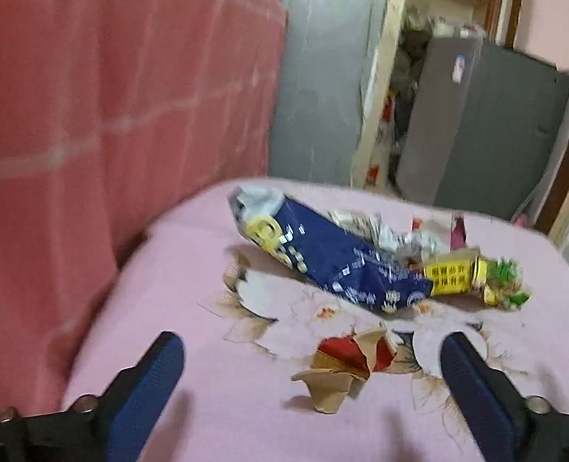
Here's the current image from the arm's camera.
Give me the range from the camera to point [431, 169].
Maybe 47.2 in.
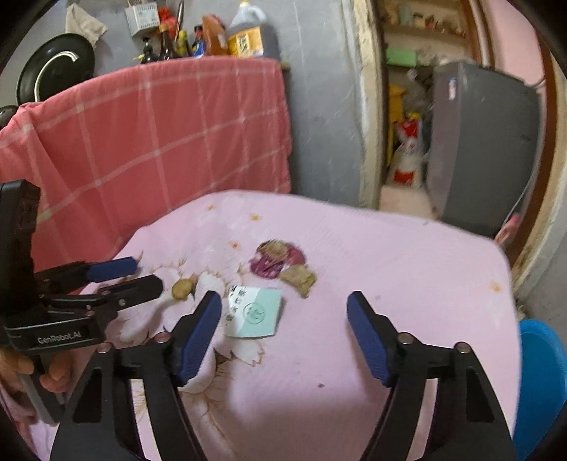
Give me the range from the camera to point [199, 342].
Maybe 3.2 in.
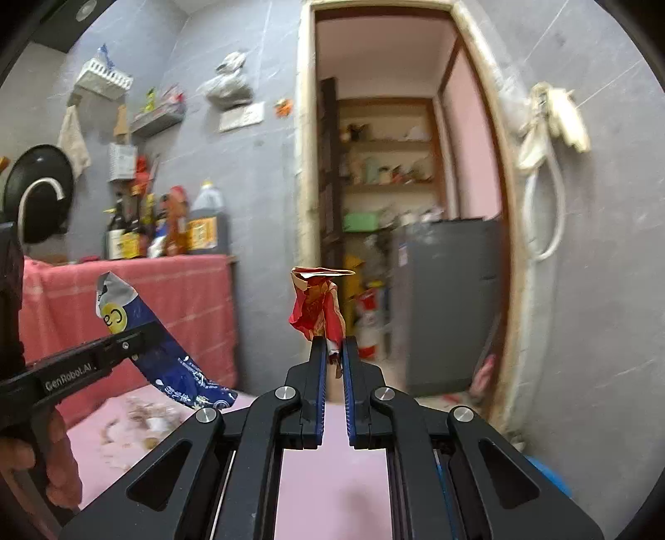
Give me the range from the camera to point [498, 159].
Maybe 27.7 in.
